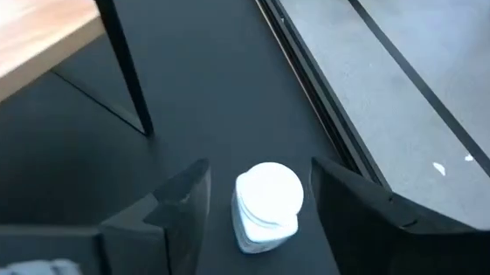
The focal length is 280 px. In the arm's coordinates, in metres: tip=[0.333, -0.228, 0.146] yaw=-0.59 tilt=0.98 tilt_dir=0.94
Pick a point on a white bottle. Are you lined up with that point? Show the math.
White bottle: at (268, 205)
Spot straight below the gripper: (239, 227)
Error right in the image ~ 0.015 m
Error up in the image ~ 0.008 m
Image right, in the arm's axes = (cos(yaw), sin(yaw)) = (cos(-0.59), sin(-0.59)) = (0.831, -0.556)
Image up, in the arm's axes = (-sin(yaw), cos(yaw)) = (0.556, 0.831)
Move = error right * image right + error up * image up = 0.015 * (0.831, -0.556) + 0.008 * (0.556, 0.831) = (0.017, -0.002) m
Goal = tip + move = (0.333, -0.228) + (0.017, -0.002) = (0.350, -0.230) m
Length of the move = sqrt(0.017**2 + (-0.002)**2) = 0.017 m
Lined up (within 0.02 m)? 0.017 < 0.02, so yes
